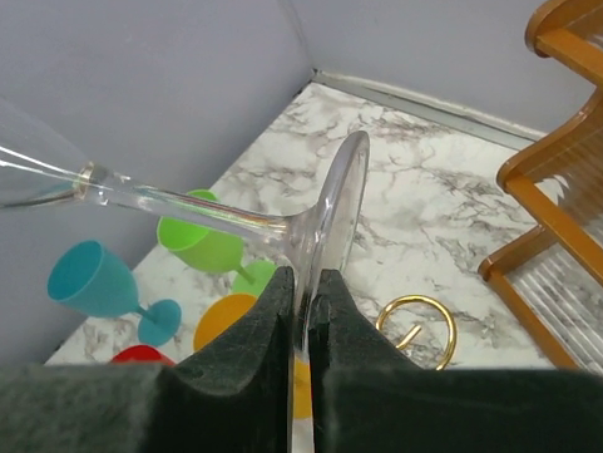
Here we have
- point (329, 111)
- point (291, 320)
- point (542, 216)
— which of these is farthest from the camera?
point (329, 111)

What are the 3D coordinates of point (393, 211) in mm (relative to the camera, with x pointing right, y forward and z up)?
(126, 670, 21)

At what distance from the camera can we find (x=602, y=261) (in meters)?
0.363

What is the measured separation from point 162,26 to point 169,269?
367 mm

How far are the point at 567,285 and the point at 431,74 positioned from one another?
366mm

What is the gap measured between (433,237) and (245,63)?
18.20 inches

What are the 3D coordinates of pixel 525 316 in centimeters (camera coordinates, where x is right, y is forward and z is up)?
(23.1, 49.5, -9.3)

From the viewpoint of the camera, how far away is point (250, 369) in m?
0.077

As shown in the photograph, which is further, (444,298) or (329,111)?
(329,111)

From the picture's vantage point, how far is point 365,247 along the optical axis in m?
0.656

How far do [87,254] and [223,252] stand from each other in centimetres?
19.2

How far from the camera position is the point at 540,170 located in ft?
1.430

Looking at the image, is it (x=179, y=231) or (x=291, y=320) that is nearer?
(x=291, y=320)

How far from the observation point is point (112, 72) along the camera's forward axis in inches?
28.35

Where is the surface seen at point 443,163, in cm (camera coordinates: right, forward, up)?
(19.9, 68.0, 8.8)

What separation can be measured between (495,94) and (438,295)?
0.291 meters

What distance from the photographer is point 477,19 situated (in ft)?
1.895

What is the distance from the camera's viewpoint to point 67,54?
26.54 inches

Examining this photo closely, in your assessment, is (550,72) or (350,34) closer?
(550,72)

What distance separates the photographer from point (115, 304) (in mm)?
633

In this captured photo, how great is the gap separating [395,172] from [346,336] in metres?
0.636

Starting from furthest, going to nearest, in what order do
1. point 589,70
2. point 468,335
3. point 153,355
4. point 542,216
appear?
point 468,335 > point 153,355 > point 542,216 > point 589,70

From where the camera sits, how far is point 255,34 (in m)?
0.844
